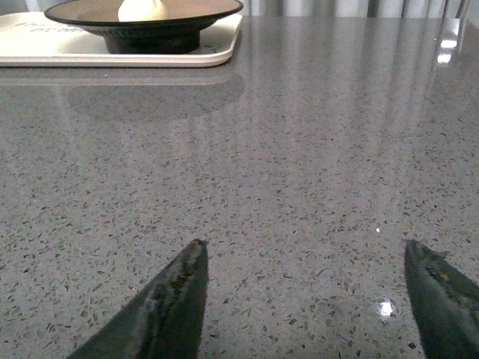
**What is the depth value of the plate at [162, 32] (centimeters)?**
The plate at [162, 32] sits about 40.2 centimetres away.

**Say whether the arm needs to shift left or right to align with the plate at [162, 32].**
The answer is left.

